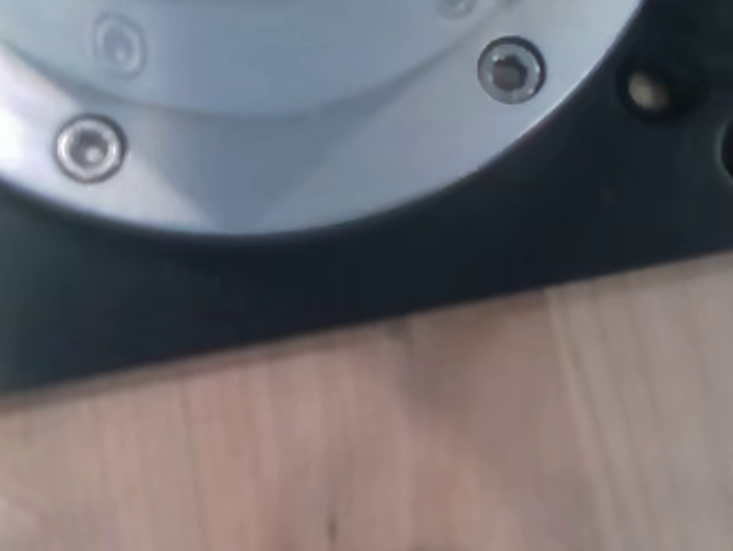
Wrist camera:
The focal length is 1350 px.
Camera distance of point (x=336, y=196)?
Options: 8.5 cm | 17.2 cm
17.2 cm
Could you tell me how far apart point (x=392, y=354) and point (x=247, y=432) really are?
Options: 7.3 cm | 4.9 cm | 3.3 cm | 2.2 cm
2.2 cm
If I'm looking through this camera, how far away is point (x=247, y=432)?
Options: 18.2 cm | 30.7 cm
18.2 cm
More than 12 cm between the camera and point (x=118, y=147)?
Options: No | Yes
Yes
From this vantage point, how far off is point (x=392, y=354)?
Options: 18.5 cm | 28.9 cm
18.5 cm
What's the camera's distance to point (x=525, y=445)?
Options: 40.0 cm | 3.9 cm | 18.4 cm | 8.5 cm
18.4 cm
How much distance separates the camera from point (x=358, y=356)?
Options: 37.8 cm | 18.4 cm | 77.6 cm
18.4 cm
